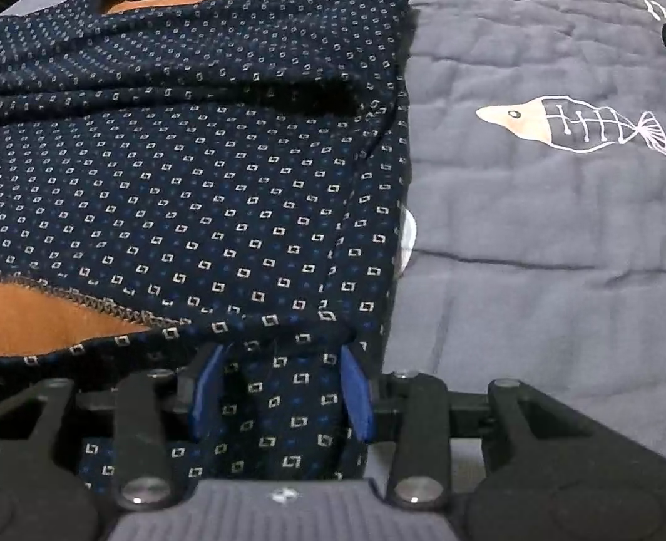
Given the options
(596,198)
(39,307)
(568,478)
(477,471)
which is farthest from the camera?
(596,198)

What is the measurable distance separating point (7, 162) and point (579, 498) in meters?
0.348

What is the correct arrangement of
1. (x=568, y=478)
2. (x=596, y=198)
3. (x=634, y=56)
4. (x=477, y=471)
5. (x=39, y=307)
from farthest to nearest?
(x=634, y=56), (x=596, y=198), (x=39, y=307), (x=477, y=471), (x=568, y=478)

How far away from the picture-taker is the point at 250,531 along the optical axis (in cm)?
5.0

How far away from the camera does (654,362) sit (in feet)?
0.535

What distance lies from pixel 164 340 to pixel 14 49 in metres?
0.391

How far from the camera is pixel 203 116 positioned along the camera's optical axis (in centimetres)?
26.8

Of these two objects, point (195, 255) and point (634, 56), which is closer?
point (195, 255)

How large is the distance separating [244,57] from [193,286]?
176mm

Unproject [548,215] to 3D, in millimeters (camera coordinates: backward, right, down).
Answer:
(-216, 109, -26)

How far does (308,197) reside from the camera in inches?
8.81

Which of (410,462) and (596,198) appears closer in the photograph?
(410,462)

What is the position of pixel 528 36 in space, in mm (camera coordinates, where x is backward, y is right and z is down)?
(-327, 167, -189)

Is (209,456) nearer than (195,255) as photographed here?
Yes

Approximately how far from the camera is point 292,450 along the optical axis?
5.77 inches

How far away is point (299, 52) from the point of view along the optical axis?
28.1 cm

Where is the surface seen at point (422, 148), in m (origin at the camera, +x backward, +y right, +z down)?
(-0.253, 0.051, -0.068)

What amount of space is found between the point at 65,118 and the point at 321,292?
24.4cm

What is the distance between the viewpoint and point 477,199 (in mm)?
226

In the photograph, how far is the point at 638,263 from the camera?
193 millimetres

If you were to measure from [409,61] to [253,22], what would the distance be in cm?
13.1

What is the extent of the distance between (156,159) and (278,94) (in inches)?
3.28

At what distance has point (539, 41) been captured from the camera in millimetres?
322
